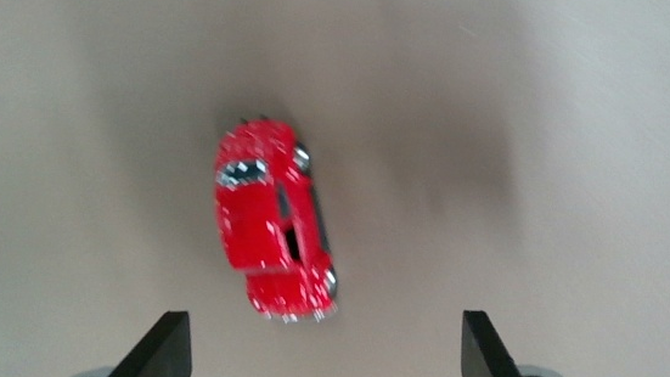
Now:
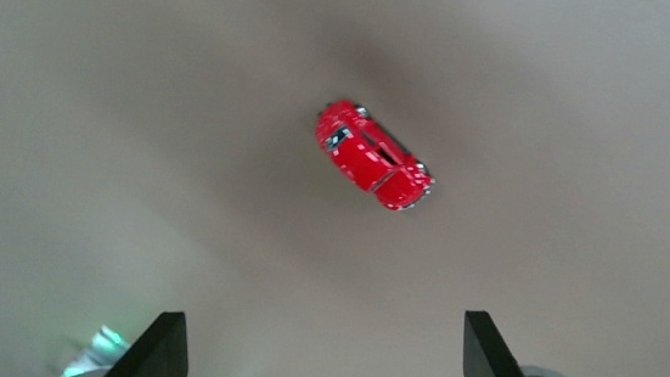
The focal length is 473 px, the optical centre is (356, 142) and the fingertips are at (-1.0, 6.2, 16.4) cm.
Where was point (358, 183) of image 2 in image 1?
[228, 246]
